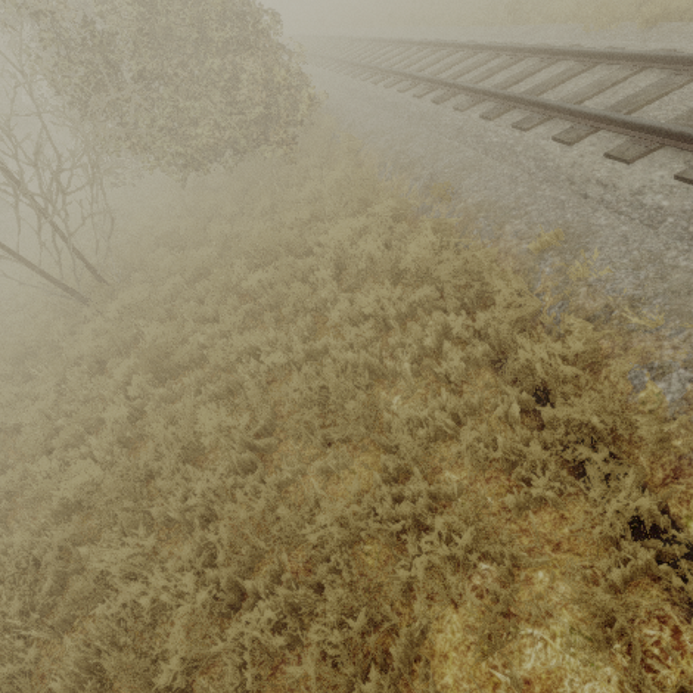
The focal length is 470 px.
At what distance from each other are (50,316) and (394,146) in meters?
8.20

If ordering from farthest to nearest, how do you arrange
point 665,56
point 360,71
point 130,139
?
point 360,71, point 130,139, point 665,56

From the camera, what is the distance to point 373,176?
8822 millimetres

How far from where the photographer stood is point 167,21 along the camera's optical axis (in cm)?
903

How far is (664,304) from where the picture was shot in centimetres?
399

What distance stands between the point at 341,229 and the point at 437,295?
2.13 meters

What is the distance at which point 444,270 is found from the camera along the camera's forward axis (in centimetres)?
559

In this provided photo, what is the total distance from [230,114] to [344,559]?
975 cm

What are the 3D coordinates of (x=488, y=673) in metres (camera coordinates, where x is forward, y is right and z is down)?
(3.25, 0.90, 2.05)

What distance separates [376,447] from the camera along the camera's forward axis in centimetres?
480

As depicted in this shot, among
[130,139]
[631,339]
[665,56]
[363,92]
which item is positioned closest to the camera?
[631,339]

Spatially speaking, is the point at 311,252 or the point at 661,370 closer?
the point at 661,370

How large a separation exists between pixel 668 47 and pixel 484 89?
272 centimetres

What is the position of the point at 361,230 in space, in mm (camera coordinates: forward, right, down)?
(7653, 247, -1945)

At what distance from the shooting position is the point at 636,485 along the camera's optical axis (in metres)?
3.63

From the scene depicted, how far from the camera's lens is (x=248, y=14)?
33.8 ft

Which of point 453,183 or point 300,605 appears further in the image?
point 453,183

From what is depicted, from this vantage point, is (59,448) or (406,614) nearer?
(406,614)

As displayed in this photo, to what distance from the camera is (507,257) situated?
541cm

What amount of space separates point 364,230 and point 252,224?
10.5ft

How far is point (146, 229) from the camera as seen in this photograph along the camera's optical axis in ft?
37.3

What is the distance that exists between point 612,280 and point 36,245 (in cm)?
1751

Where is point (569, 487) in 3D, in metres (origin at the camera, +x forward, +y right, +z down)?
(3.70, 1.67, 1.03)
